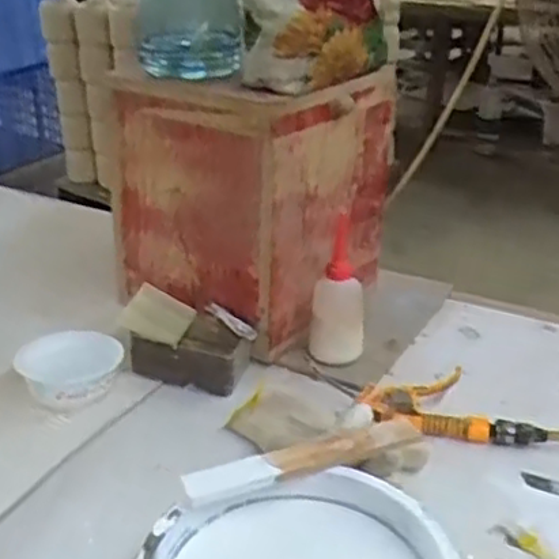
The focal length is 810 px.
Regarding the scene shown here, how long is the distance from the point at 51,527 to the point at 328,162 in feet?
1.578

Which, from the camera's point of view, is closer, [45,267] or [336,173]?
[336,173]

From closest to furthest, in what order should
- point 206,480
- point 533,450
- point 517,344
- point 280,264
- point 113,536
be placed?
point 206,480, point 113,536, point 533,450, point 280,264, point 517,344

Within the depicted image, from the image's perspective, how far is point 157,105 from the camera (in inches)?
35.09

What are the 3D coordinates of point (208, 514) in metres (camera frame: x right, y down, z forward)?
(-0.056, 0.184, 0.632)

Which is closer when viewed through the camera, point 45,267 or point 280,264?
point 280,264

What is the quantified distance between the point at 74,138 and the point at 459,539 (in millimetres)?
2374

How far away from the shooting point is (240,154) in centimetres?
84.7

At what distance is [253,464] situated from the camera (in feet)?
2.103

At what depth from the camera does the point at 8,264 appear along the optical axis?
1.130 m

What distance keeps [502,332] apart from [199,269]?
0.386 metres

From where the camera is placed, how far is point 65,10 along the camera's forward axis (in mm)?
2563

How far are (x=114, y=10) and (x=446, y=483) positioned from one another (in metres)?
2.303

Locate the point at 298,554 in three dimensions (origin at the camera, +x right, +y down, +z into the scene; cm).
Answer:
(1.4, 20.6, 61.3)

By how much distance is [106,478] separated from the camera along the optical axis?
754mm

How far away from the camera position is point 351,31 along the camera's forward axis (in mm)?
856

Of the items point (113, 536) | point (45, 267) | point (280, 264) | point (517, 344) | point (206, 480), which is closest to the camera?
point (206, 480)

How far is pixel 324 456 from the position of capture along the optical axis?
647mm

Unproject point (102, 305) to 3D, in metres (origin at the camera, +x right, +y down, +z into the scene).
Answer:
(-0.231, 0.034, 1.044)

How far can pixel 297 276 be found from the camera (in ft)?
3.027

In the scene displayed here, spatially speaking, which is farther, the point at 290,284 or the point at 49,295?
the point at 49,295

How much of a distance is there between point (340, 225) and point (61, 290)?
0.394 metres

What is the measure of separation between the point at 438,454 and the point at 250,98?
403 mm
